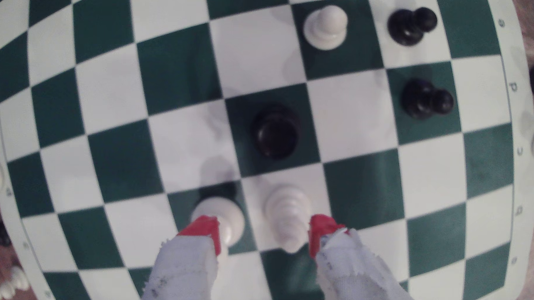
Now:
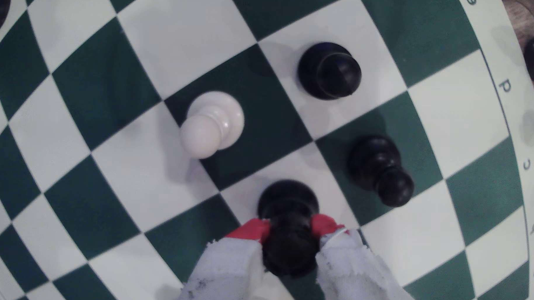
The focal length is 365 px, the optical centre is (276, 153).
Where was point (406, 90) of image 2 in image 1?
[450, 60]
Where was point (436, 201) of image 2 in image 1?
[452, 148]
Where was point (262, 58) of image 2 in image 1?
[367, 4]
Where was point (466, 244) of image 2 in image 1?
[468, 197]
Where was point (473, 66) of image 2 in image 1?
[494, 63]
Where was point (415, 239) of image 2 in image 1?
[433, 173]
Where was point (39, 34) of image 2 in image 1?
out of view
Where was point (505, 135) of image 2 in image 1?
[508, 120]
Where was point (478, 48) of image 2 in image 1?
[500, 55]
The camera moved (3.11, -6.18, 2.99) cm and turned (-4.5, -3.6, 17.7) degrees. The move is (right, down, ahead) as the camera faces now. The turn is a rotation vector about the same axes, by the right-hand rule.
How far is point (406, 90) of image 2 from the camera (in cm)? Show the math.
In image 1: (450, 60)
Lens distortion: too large to triangulate
Depth by eye: about 11.5 cm
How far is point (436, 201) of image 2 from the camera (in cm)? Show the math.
In image 1: (452, 148)
Lens distortion: too large to triangulate
Depth by eye: about 12.5 cm
